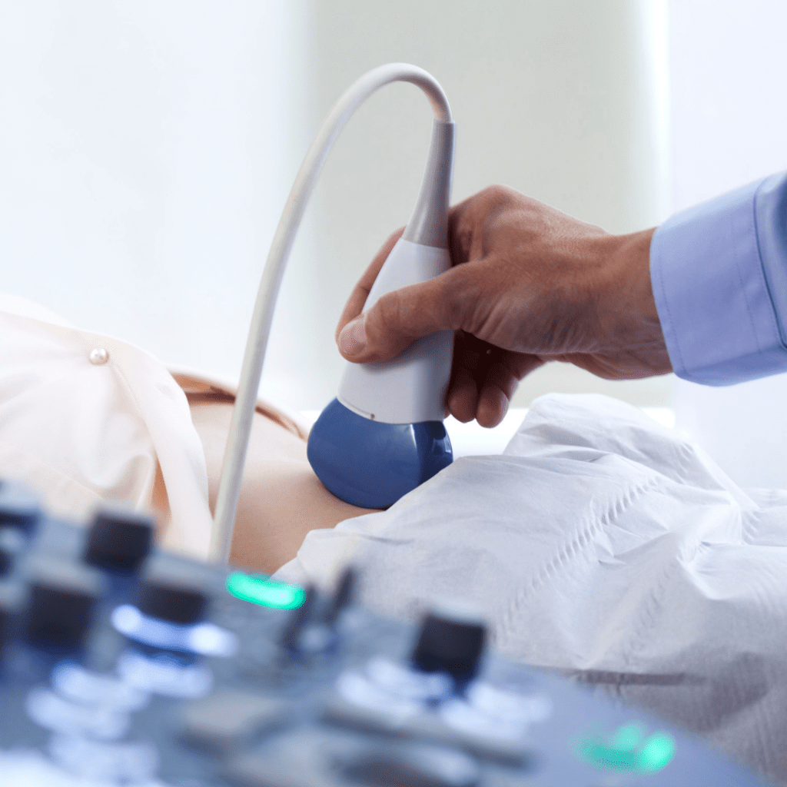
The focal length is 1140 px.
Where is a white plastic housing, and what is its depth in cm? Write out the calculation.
Pixel: (413, 366)
Opposite edges: (393, 423), (420, 243)
Span in pixels = sqrt((420 - 393)^2 + (423 - 243)^2) = 182 px
Actual span ≈ 8.0 cm
Depth = focal length * actual span / span in pixels = 1140 * 8.0 / 182 = 50.1 cm
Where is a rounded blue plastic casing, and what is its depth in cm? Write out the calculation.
Pixel: (374, 456)
Opposite edges: (307, 451), (452, 460)
Span in pixels = sqrt((452 - 307)^2 + (460 - 451)^2) = 145 px
Actual span ≈ 6.5 cm
Depth = focal length * actual span / span in pixels = 1140 * 6.5 / 145 = 51.1 cm
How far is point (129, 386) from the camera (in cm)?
52.8
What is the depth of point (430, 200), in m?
0.504
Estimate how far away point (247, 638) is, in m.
0.255
